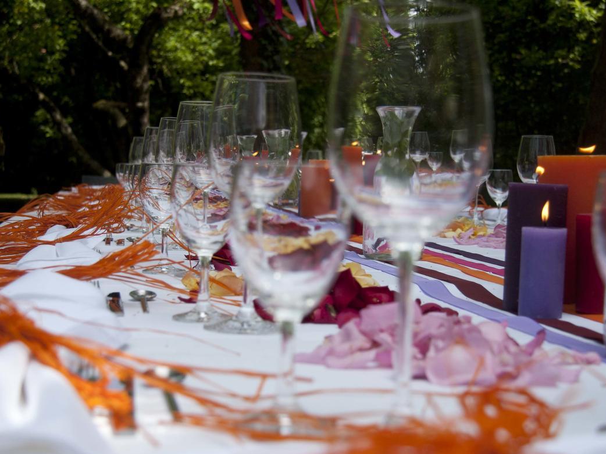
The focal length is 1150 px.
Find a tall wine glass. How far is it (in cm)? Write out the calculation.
Pixel: (287, 283)
Edges: (287, 432), (302, 164)
Size in the image = √((302 - 287)² + (432 - 164)²) = 268 px
True size ≈ 16.2 cm
Distance from the camera = focal length · true size / size in the image = 1150 · 16.2 / 268 = 69.5 cm
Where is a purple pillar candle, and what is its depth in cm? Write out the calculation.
Pixel: (528, 218)
Edges: (503, 307), (543, 183)
Size in the image = √((543 - 503)² + (307 - 183)²) = 130 px
True size ≈ 11.7 cm
Distance from the camera = focal length · true size / size in the image = 1150 · 11.7 / 130 = 103.5 cm
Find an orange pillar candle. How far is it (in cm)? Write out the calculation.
Pixel: (576, 196)
Edges: (567, 302), (578, 155)
Size in the image = √((578 - 567)² + (302 - 155)²) = 147 px
True size ≈ 14.2 cm
Distance from the camera = focal length · true size / size in the image = 1150 · 14.2 / 147 = 111.1 cm
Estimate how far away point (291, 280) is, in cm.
68.1
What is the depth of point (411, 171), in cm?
76.9
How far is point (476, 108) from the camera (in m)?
0.69
